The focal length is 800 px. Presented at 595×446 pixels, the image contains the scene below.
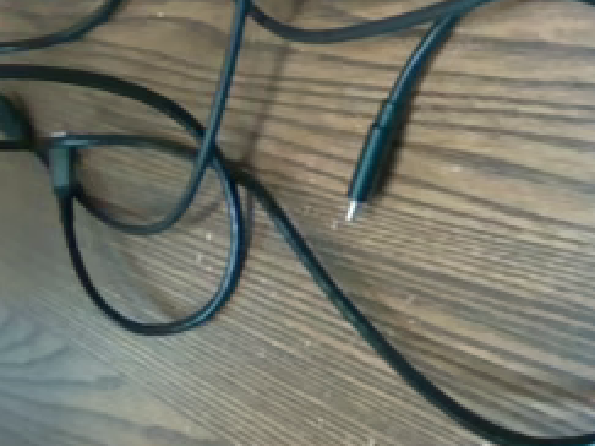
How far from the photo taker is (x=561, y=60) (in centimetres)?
19.6

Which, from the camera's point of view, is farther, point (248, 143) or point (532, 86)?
point (248, 143)

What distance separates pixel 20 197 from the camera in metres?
0.41

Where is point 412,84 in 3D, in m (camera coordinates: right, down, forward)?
(0.032, -0.039, 0.226)

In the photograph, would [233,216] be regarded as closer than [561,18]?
No

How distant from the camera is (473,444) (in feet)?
0.73

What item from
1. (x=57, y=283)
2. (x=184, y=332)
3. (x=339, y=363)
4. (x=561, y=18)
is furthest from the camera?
(x=57, y=283)

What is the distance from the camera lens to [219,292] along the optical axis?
0.29 metres

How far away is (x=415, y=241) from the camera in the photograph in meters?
0.23

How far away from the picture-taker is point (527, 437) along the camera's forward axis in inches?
8.26

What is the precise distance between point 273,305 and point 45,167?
0.555ft

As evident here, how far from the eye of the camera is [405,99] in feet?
0.75

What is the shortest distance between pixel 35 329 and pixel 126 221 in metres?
0.12

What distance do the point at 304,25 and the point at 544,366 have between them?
0.13m

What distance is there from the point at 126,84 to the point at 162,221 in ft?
0.20

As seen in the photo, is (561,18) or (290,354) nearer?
(561,18)

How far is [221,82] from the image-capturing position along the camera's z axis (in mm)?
275

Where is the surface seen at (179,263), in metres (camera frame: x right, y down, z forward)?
(-0.047, 0.016, 0.316)

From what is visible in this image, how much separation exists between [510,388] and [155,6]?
0.643 ft

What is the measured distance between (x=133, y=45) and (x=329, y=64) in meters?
0.11

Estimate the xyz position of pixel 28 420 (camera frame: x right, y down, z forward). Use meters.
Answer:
(-0.152, 0.111, 0.434)

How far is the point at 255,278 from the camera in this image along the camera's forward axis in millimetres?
284

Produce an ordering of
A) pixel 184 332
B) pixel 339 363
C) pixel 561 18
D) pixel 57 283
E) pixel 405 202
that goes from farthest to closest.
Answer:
pixel 57 283 > pixel 184 332 > pixel 339 363 > pixel 405 202 > pixel 561 18
